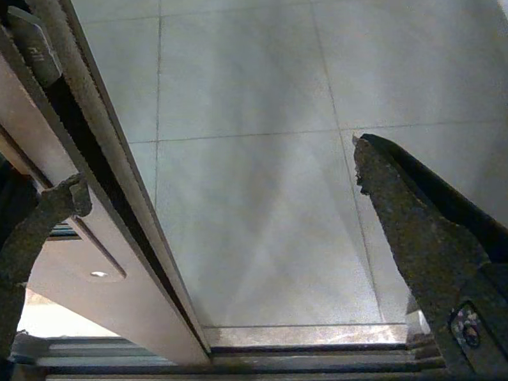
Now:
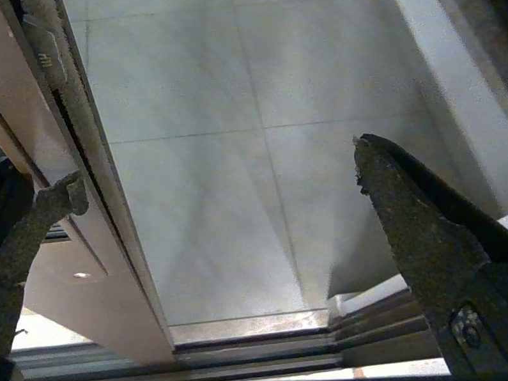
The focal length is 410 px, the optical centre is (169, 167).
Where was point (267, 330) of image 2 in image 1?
[339, 341]
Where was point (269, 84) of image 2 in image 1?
[348, 84]
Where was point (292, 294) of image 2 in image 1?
[368, 305]
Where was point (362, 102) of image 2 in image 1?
[451, 106]
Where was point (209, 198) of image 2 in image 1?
[281, 200]
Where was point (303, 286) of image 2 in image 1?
[380, 297]
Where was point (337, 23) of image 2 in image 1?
[425, 20]
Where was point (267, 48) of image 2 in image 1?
[346, 47]
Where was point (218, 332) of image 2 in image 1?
[286, 337]
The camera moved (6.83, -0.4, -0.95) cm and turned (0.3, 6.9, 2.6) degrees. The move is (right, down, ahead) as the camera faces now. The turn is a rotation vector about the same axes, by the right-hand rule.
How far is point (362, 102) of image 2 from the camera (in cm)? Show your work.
Match in image 1: (451, 106)
Lens distortion: too large to triangulate
Depth by eye ≈ 138.4 cm
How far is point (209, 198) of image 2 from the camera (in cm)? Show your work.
Match in image 1: (281, 200)
Lens distortion: small
Without the rotation = (281, 200) rotated by (-0.3, -6.9, -2.6) degrees = (231, 197)
Parallax in x = 231 − 209 = 22 px
Pixels from centre = 231 − 169 = 62 px
Depth = (focal length × move right − pixels from centre × move ahead) / parallax = (410 × 6.83 − 62 × (-0.95)) / 22 = (2800.3 − (-58.9)) / 22 = 2859.2 / 22 = 130.0 cm
